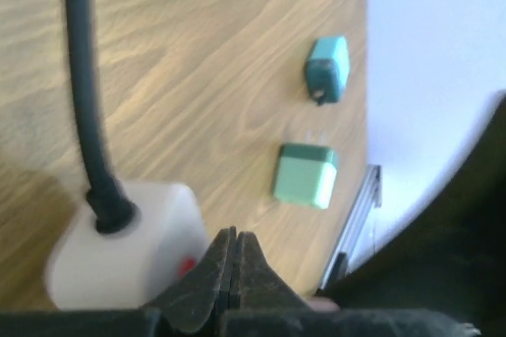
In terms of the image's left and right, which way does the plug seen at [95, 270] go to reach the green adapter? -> right
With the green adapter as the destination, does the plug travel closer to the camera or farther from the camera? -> farther
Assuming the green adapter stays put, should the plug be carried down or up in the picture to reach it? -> up
